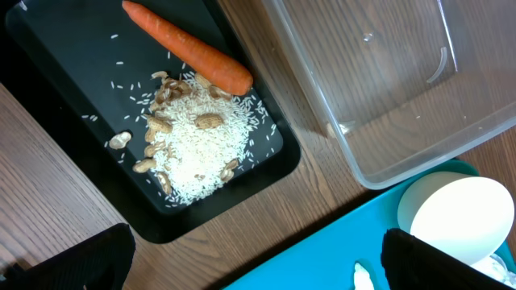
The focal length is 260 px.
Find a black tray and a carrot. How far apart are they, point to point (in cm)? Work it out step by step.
Black tray: pixel (51, 28), depth ≈ 23.8 cm
Carrot: pixel (214, 64), depth ≈ 23.6 cm
Gap in the image plane ≈ 15.5 cm
Depth gap = 23.8 - 23.6 = 0.2 cm
Total distance = √(gap in the image plane² + depth gap²) = √(15.5² + 0.2²) = 15.5 cm
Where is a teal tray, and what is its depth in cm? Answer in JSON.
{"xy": [312, 266], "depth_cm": 34.5}
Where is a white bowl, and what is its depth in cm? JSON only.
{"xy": [455, 209], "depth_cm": 28.5}
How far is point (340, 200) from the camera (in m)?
0.32
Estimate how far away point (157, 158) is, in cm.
27.6
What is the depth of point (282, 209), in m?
0.32
